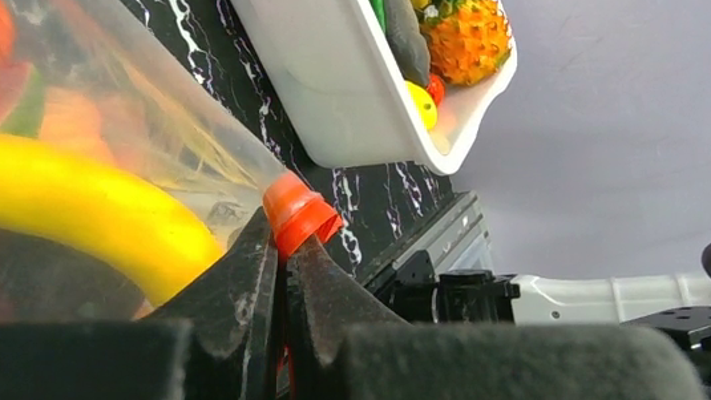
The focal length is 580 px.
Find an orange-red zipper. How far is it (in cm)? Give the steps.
Location: (301, 214)
Edges: (270, 223), (323, 199)
Size in the image = sqrt((323 - 270)^2 + (223 - 199)^2) = 58 px
Real size: about 1.3 cm
Depth = focal length * real size / size in the image = 580 * 1.3 / 58 = 13.0 cm
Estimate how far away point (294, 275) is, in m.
0.096
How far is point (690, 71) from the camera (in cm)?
66.1
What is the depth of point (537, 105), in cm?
77.3
